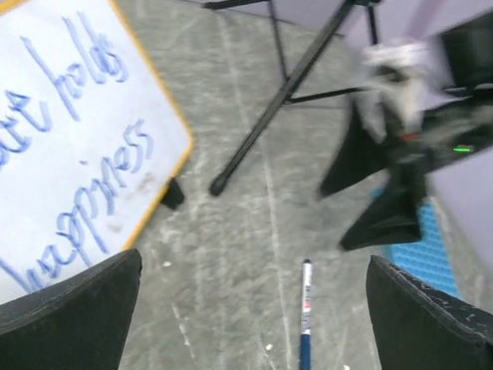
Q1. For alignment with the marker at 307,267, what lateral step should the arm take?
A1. Right by 5.2 centimetres.

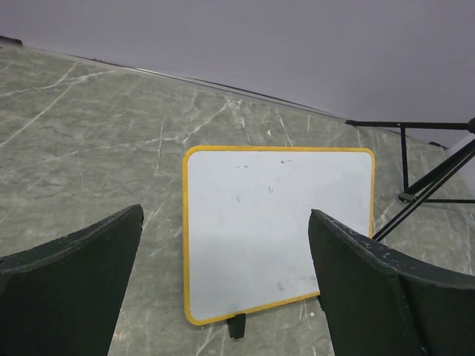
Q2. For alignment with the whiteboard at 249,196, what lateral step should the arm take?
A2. Right by 2.0 centimetres.

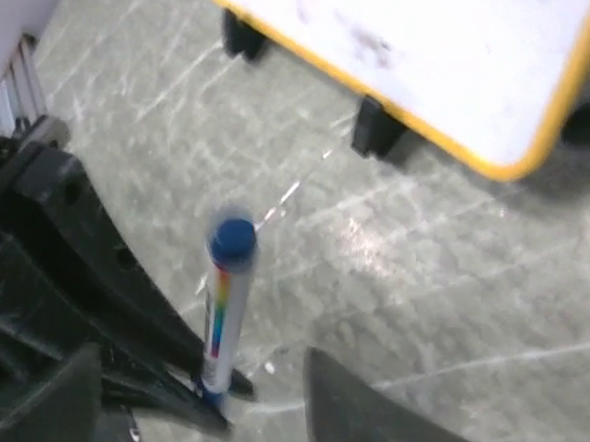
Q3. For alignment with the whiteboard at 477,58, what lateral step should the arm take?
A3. Right by 10.8 centimetres.

